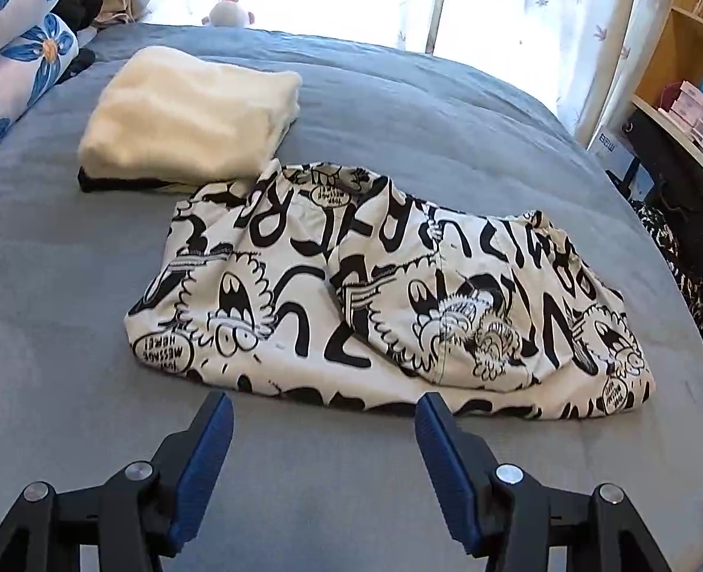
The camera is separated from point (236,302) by thirty-five centimetres.
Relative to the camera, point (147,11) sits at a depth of ninety-eight centimetres.
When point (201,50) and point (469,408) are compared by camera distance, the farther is point (201,50).
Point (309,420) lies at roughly thirty-one centimetres from the camera.
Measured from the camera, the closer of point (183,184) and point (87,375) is point (87,375).
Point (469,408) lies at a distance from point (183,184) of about forty-seven centimetres.
